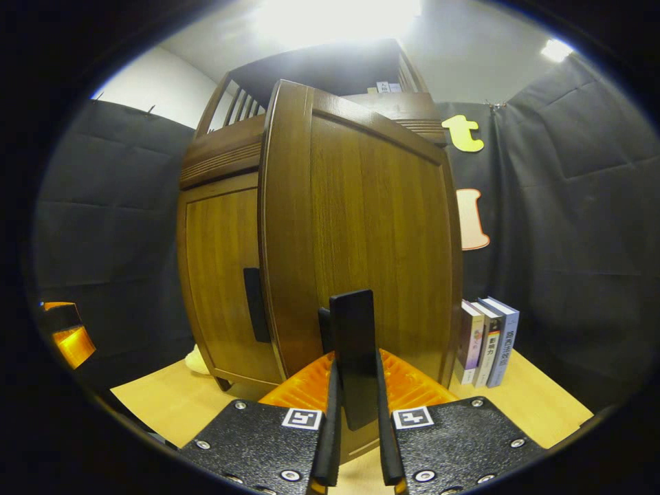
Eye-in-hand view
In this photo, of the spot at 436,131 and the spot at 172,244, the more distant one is the spot at 172,244.
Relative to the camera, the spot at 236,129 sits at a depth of 38.0 centimeters.
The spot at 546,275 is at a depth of 50.0 centimeters.
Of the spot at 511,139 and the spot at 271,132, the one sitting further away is the spot at 511,139.
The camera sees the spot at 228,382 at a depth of 48.0 centimeters.
